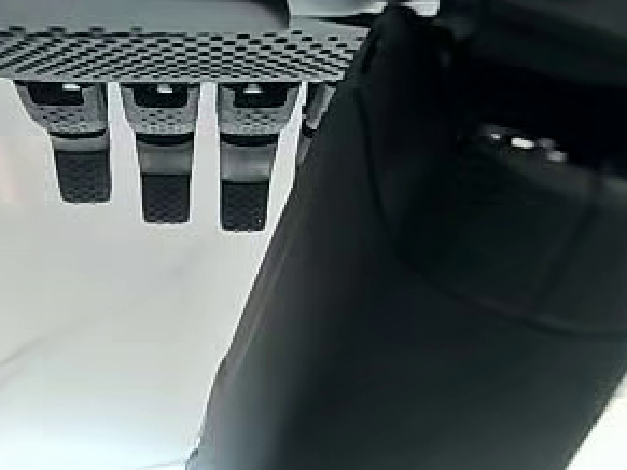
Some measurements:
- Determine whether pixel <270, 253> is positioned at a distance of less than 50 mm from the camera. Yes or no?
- No
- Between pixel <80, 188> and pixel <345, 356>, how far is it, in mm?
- It comes to 128 mm.
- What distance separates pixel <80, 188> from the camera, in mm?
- About 177 mm from the camera.
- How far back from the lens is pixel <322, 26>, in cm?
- I'd estimate 8.1 cm.
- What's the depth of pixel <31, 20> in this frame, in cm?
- Its depth is about 7.0 cm.
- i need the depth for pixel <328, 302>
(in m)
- Around 0.071 m.
